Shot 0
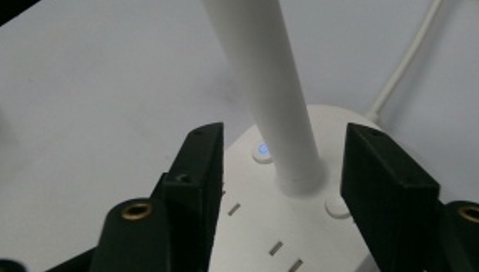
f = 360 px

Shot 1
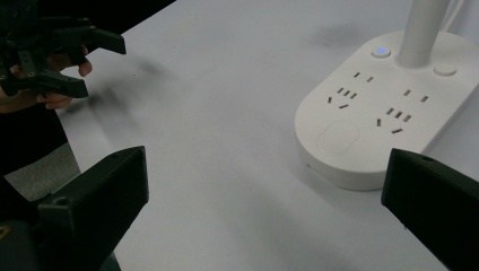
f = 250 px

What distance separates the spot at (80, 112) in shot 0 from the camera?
Somewhere near 0.335 meters.

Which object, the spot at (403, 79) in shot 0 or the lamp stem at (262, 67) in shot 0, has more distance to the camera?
The spot at (403, 79) in shot 0 is the more distant one.

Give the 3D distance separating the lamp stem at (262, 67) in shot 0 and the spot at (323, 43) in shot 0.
Approximately 0.188 meters.

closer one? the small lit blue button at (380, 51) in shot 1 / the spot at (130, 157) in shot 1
The spot at (130, 157) in shot 1, it seems.

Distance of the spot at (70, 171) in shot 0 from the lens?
Depth: 0.293 meters.

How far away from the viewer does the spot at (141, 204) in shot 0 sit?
It's about 0.071 meters away.

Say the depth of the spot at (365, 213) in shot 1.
Somewhere near 0.177 meters.

